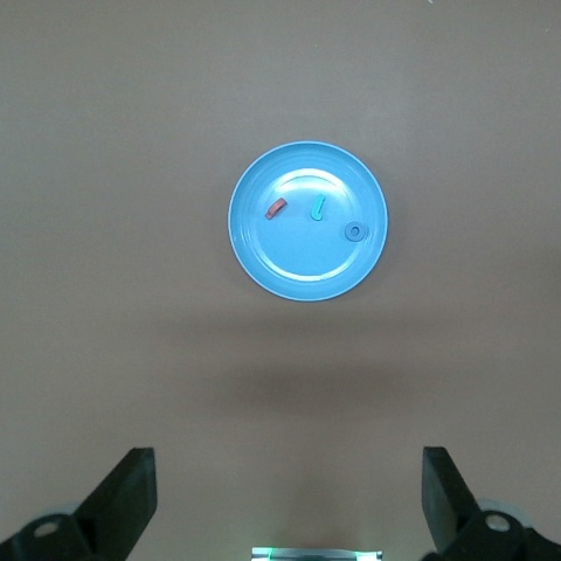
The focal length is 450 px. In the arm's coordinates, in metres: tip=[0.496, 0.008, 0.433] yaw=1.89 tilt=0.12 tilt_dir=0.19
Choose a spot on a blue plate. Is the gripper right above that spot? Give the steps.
Blue plate: pixel (292, 263)
Going straight down, the gripper lands at: (316, 265)
Gap right in the picture ≈ -0.030 m
Gap up in the picture ≈ 0.002 m
Picture right, in the arm's axes = (cos(yaw), sin(yaw)) = (cos(1.89), sin(1.89)) = (-0.314, 0.949)
Picture up, in the arm's axes = (-sin(yaw), cos(yaw)) = (-0.949, -0.314)
Move = gap right · picture right + gap up · picture up = -0.030 · (-0.314, 0.949) + 0.002 · (-0.949, -0.314) = (0.008, -0.029) m
New position = tip + move = (0.496, 0.008) + (0.008, -0.029) = (0.504, -0.021) m
Distance to move = √(0.008² + (-0.029)²) = 0.030 m
Lined up (within 0.02 m)? 0.030 ≥ 0.02, so no
